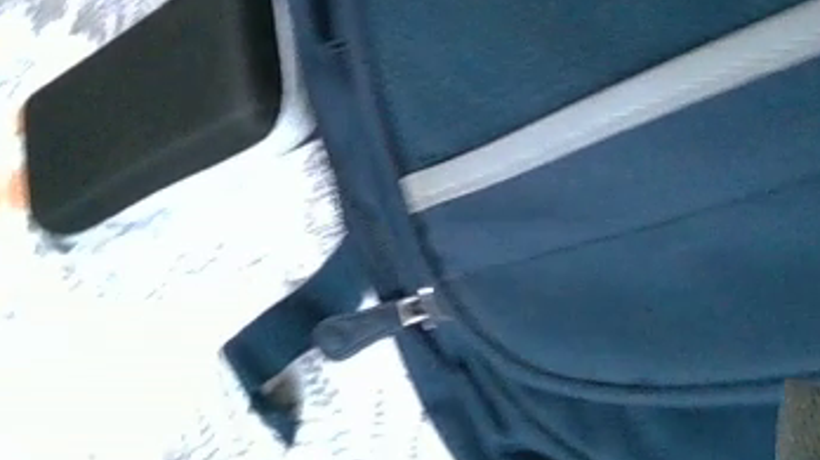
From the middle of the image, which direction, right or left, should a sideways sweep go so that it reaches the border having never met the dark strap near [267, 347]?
Right
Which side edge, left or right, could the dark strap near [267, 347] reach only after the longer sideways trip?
Right
